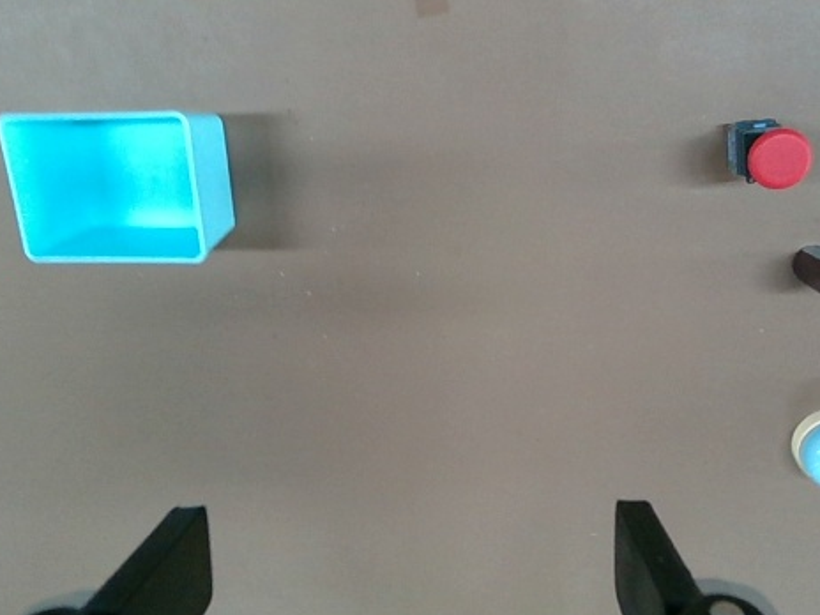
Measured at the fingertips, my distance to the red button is 36 cm.
